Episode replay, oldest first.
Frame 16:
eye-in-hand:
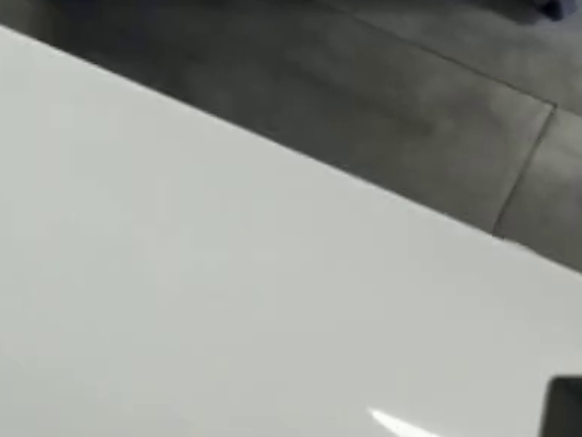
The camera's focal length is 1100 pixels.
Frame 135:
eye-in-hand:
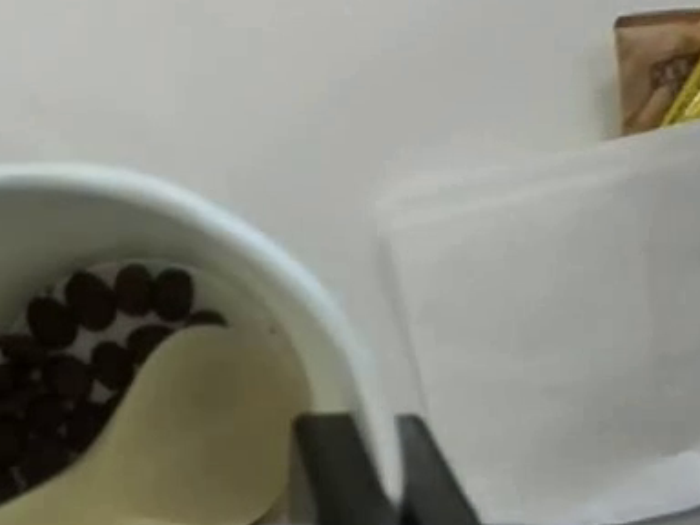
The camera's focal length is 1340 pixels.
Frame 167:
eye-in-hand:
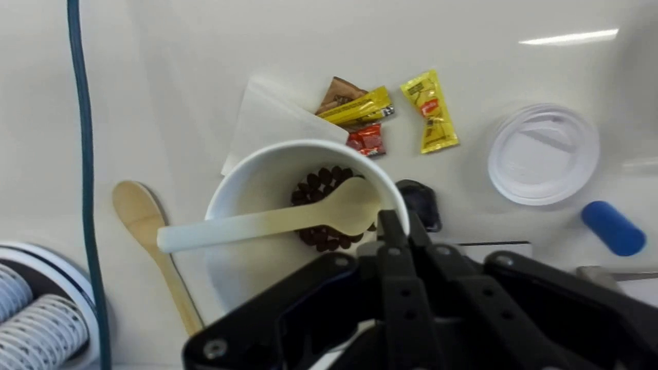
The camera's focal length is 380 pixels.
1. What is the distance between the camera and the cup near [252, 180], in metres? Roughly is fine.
Around 0.2 meters.
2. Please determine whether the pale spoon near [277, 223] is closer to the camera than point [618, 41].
Yes.
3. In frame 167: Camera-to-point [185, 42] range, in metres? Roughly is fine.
I'd estimate 0.4 meters.
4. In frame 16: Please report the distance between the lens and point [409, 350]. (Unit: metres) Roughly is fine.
I'd say 0.5 meters.
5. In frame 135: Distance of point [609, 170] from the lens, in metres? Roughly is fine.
Roughly 0.4 meters from the viewpoint.
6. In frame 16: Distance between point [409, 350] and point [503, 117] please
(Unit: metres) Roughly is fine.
0.9 meters
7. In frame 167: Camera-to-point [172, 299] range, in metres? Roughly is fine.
Looks like 0.5 meters.
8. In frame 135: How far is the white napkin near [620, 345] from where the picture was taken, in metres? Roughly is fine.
Depth: 0.4 meters.
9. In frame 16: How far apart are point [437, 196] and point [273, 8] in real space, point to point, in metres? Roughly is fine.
Somewhere around 0.3 meters.
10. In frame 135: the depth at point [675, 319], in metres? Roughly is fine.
0.4 meters or so.
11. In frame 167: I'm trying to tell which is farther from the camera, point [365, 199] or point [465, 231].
Point [465, 231] is the farther one.
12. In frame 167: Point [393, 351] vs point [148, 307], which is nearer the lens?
Point [393, 351], it seems.
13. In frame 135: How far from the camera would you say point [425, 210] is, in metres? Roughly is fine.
The depth is 0.4 meters.
